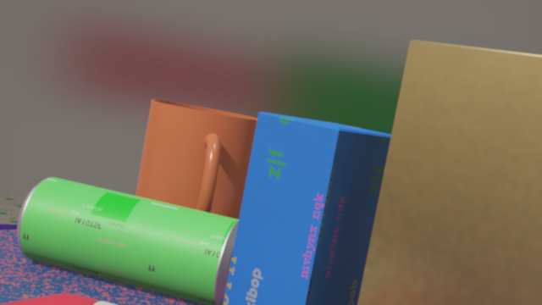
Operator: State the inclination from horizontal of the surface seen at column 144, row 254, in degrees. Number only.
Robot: 89
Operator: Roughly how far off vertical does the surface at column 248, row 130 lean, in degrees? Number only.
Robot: 0
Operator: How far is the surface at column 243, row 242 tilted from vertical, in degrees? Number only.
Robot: 0
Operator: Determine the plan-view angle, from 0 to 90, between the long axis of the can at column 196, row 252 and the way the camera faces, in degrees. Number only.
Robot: 77
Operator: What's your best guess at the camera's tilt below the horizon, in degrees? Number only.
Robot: 4
